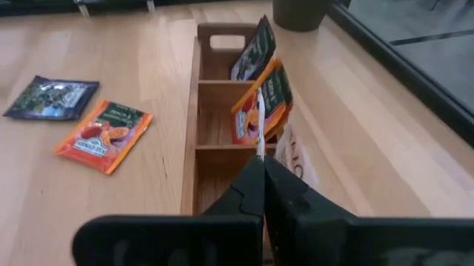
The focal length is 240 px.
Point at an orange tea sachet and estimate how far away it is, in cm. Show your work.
Position in the image: (98, 144)
Edge pixels: (82, 162), (125, 106)
Size in the image = √((125 − 82)² + (162 − 106)²) = 71 px
Physical size ≈ 7.3 cm
Depth = focal length × physical size / size in the image = 240 × 7.3 / 71 = 24.7 cm
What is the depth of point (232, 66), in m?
0.30
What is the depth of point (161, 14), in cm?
41.6
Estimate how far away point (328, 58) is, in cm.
35.4
